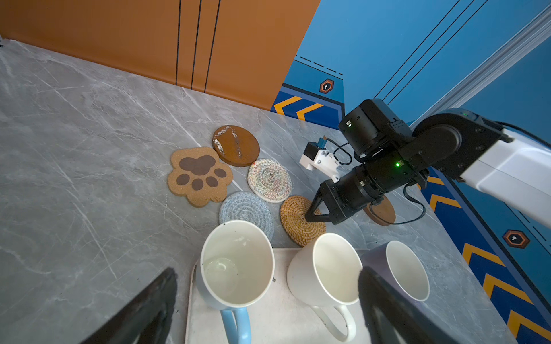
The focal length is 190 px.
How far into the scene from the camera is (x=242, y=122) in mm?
507

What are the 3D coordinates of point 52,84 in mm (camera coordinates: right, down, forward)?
(-397, -146, 355)

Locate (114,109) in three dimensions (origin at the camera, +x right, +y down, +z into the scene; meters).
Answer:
(-0.301, -0.108, 0.376)

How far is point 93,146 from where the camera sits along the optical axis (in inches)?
12.65

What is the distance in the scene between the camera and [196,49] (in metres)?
0.457

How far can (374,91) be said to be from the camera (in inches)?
24.59

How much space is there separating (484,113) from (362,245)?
0.598 m

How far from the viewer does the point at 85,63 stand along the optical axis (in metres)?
0.412

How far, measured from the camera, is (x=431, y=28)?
1.643 feet

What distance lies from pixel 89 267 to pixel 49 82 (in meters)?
0.342

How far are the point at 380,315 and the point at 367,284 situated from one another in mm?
11

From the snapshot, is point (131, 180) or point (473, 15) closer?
point (131, 180)

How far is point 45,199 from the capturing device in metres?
0.259

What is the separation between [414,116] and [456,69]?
17.1 centimetres

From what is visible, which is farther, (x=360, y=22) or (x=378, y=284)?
(x=360, y=22)

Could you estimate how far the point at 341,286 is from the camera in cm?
28.0

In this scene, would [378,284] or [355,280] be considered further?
[355,280]

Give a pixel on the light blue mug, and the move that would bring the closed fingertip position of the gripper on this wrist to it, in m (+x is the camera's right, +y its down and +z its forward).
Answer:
(238,261), offset (-0.043, 0.076, 0.188)
